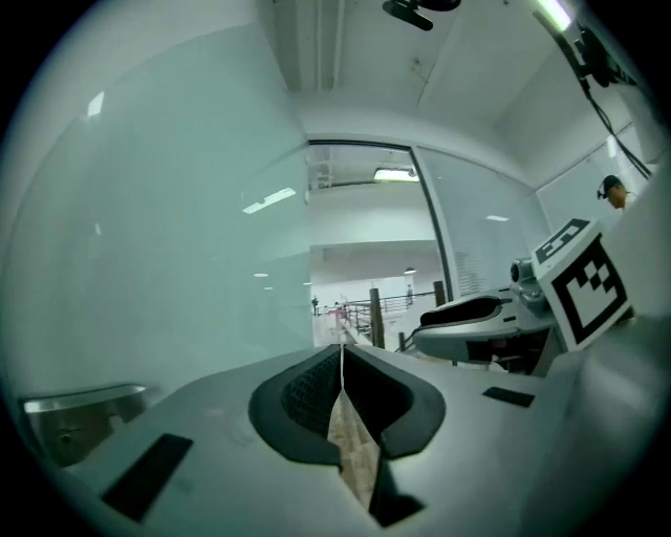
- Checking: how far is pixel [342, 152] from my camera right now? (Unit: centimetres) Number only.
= 209.9
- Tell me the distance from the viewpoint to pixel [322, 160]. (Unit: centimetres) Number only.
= 220.5
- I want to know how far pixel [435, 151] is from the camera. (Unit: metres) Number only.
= 1.100
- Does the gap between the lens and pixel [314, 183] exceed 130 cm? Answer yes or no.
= yes
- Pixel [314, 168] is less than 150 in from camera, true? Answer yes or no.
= yes
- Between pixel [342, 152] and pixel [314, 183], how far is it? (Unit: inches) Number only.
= 31.5
